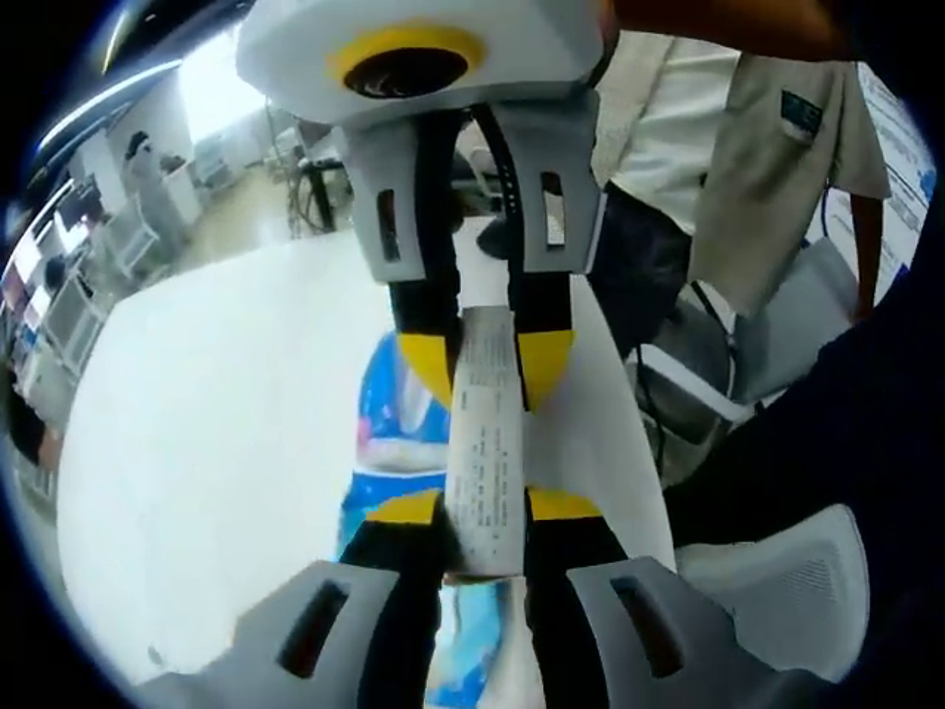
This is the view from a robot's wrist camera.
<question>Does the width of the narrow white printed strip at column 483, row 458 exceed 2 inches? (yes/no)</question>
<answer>no</answer>
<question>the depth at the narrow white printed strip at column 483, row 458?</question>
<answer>around 11.0 centimetres</answer>
